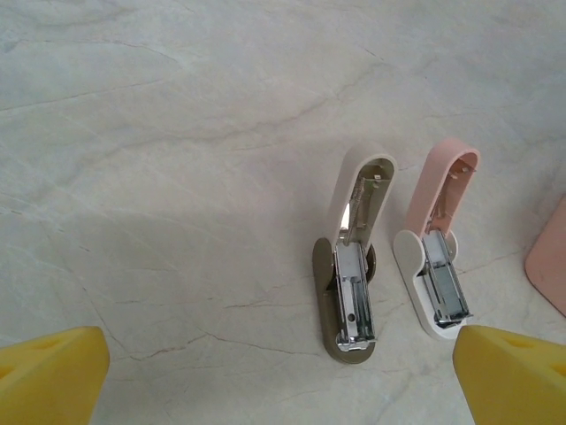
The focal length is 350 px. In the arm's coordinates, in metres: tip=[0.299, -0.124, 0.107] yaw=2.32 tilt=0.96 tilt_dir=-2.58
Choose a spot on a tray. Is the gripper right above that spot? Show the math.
Tray: at (551, 266)
Going straight down, the gripper lands at: (233, 367)
Error right in the image ≈ 0.194 m
Error up in the image ≈ 0.057 m
Image right, in the arm's axes = (cos(yaw), sin(yaw)) = (cos(2.32), sin(2.32)) = (-0.681, 0.732)
Image up, in the arm's axes = (-sin(yaw), cos(yaw)) = (-0.732, -0.681)
Move = error right * image right + error up * image up = 0.194 * (-0.681, 0.732) + 0.057 * (-0.732, -0.681) = (-0.174, 0.103) m
Target = tip + move = (0.299, -0.124) + (-0.174, 0.103) = (0.125, -0.021) m
Length of the move = sqrt((-0.174)^2 + 0.103^2) = 0.202 m
Lined up (within 0.02 m)? 0.202 >= 0.02, so no
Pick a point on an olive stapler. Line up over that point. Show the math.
Olive stapler: at (354, 274)
Going straight down, the gripper lands at: (233, 367)
Error right in the image ≈ 0.060 m
Error up in the image ≈ 0.044 m
Image right, in the arm's axes = (cos(yaw), sin(yaw)) = (cos(2.32), sin(2.32)) = (-0.681, 0.732)
Image up, in the arm's axes = (-sin(yaw), cos(yaw)) = (-0.732, -0.681)
Move = error right * image right + error up * image up = 0.060 * (-0.681, 0.732) + 0.044 * (-0.732, -0.681) = (-0.073, 0.014) m
Target = tip + move = (0.299, -0.124) + (-0.073, 0.014) = (0.226, -0.110) m
Length of the move = sqrt((-0.073)^2 + 0.014^2) = 0.074 m
Lined up already (within 0.02 m)? 0.074 >= 0.02, so no
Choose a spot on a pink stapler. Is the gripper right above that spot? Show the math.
Pink stapler: at (438, 252)
Going straight down, the gripper lands at: (233, 367)
Error right in the image ≈ 0.115 m
Error up in the image ≈ 0.061 m
Image right, in the arm's axes = (cos(yaw), sin(yaw)) = (cos(2.32), sin(2.32)) = (-0.681, 0.732)
Image up, in the arm's axes = (-sin(yaw), cos(yaw)) = (-0.732, -0.681)
Move = error right * image right + error up * image up = 0.115 * (-0.681, 0.732) + 0.061 * (-0.732, -0.681) = (-0.123, 0.043) m
Target = tip + move = (0.299, -0.124) + (-0.123, 0.043) = (0.176, -0.081) m
Length of the move = sqrt((-0.123)^2 + 0.043^2) = 0.130 m
Lined up (within 0.02 m)? 0.130 >= 0.02, so no
